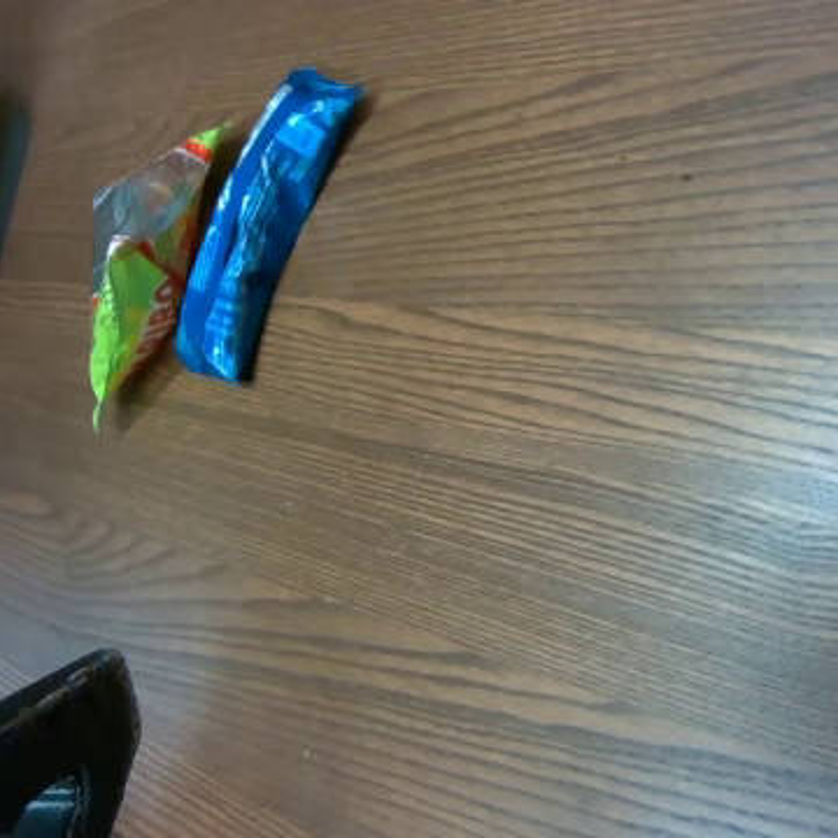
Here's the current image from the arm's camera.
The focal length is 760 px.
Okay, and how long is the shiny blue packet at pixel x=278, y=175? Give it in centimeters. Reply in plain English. The physical length of the shiny blue packet at pixel x=278, y=175 comes to roughly 18.8 centimeters.
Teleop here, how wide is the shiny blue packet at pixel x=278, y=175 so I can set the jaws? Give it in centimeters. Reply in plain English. The shiny blue packet at pixel x=278, y=175 is approximately 4.5 centimeters in width.
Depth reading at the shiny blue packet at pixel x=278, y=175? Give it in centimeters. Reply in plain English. The camera is separated from the shiny blue packet at pixel x=278, y=175 by 42.4 centimeters.
